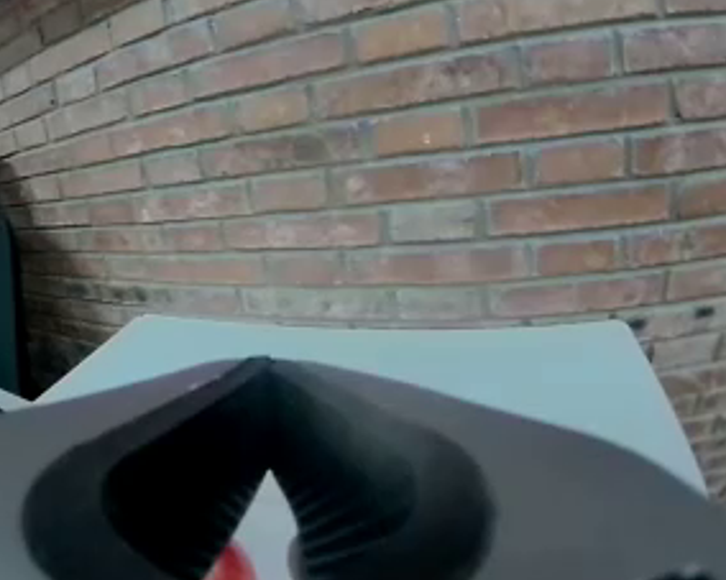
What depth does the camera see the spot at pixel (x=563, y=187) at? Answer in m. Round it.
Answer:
0.43 m
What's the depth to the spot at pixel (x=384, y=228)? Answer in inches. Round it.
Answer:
19 in
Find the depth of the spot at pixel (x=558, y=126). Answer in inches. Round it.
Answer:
15 in
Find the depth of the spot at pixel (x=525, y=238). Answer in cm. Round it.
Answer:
47 cm
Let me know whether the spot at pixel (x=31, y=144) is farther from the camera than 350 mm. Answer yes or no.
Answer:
yes
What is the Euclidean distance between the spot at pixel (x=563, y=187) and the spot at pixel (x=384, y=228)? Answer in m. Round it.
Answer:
0.22 m
